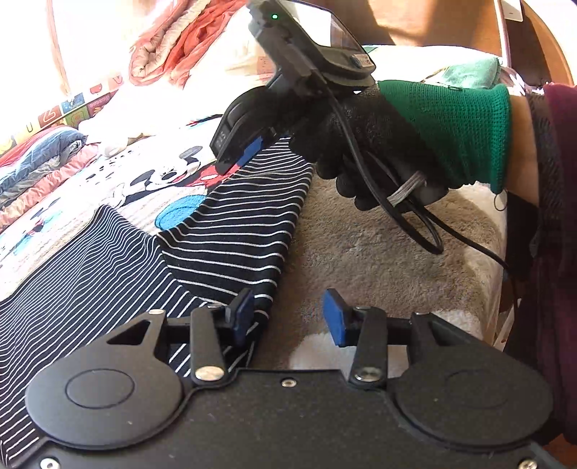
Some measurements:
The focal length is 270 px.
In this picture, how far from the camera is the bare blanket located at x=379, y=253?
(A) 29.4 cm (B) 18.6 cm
B

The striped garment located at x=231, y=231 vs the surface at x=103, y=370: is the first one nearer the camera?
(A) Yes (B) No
B

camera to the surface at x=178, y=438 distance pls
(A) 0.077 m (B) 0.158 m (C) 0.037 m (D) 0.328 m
C

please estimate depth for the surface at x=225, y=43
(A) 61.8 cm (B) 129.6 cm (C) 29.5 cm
A

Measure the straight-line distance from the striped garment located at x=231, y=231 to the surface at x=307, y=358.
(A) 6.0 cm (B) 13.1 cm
B

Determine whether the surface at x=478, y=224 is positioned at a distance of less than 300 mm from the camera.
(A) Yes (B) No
A

